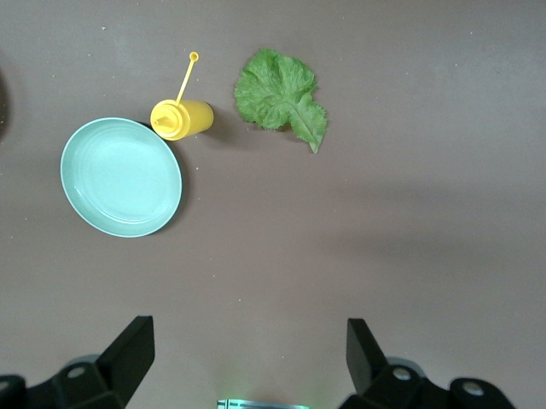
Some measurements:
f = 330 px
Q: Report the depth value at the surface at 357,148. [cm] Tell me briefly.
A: Roughly 53.2 centimetres.
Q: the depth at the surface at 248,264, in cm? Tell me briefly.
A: Depth: 59.7 centimetres.
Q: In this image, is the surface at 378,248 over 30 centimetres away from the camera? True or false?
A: true
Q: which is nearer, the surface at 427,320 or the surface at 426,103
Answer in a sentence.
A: The surface at 426,103 is closer to the camera.
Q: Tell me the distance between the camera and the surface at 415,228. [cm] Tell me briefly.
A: 56.6 centimetres from the camera.
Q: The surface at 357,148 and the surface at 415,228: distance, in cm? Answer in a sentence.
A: My estimate is 17.5 centimetres.
